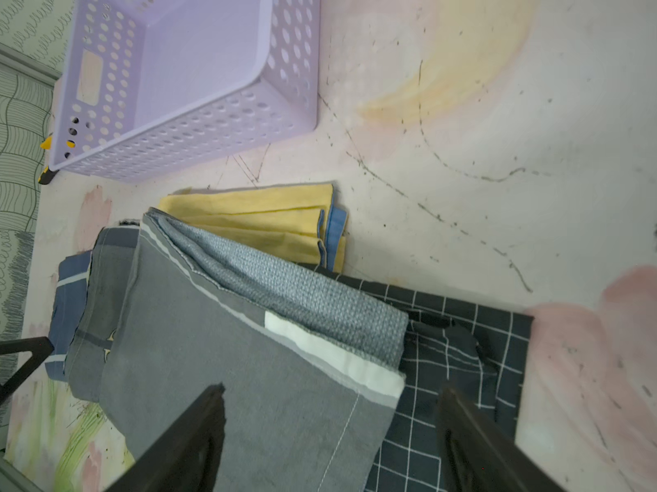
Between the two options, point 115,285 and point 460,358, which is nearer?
point 460,358

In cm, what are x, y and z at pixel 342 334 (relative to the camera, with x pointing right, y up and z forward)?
(0.8, -4.9, 16.3)

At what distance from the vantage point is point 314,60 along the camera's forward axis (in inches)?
9.13

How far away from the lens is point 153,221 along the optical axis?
258 millimetres

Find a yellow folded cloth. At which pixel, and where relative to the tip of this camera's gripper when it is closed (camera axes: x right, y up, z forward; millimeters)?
[257, 212], offset (-65, 78, 156)

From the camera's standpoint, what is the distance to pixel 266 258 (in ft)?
0.629

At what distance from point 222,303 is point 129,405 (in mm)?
172

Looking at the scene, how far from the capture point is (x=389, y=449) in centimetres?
17.7

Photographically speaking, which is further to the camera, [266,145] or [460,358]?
[266,145]

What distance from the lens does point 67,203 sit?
1.655 feet

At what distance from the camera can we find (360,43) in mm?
235

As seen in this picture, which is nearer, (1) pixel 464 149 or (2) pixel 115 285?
(1) pixel 464 149

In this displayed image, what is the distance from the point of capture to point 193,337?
0.771 ft

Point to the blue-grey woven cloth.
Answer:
(298, 293)

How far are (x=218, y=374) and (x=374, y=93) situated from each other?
0.244 m

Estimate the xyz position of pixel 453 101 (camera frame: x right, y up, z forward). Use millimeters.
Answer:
(88, 95, 193)

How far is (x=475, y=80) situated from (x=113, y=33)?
1.547 ft

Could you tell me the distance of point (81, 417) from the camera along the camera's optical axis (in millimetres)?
382

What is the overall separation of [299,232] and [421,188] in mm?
97
